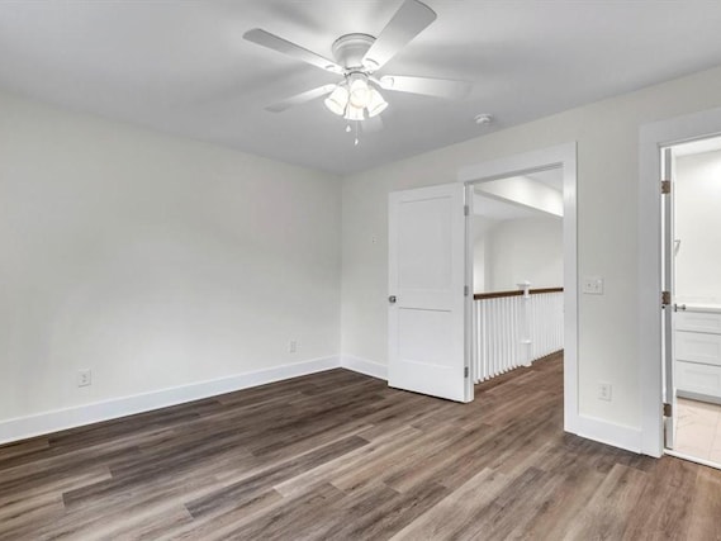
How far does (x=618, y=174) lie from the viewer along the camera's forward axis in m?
2.54

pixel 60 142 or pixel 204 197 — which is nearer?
pixel 60 142

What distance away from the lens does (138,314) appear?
304 centimetres

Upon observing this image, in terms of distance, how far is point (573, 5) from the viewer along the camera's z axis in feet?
5.48

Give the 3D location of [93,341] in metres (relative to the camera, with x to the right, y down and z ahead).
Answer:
(-2.10, 0.56, 2.82)

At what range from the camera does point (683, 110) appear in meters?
2.30

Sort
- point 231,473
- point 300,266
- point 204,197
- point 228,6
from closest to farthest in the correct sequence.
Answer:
point 228,6 → point 231,473 → point 204,197 → point 300,266

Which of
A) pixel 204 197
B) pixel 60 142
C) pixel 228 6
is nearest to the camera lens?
pixel 228 6

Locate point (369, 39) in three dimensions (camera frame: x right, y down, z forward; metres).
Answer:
(0.04, -1.17, 1.85)

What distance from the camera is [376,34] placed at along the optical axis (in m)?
1.86

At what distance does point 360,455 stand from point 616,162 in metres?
2.64

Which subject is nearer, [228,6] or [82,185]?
[228,6]

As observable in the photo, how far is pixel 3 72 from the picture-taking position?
2.22m

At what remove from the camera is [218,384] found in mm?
3517

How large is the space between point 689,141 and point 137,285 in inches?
161

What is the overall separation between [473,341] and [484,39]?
8.14 feet

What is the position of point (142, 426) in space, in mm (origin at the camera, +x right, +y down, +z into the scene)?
(-1693, 1209, 2787)

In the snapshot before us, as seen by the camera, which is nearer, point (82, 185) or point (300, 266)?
point (82, 185)

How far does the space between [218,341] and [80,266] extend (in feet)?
4.29

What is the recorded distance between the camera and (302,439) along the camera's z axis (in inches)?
103

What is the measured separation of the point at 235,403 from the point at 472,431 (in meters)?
2.05

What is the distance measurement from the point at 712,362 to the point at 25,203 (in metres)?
5.75

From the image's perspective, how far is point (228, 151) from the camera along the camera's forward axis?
3617 millimetres
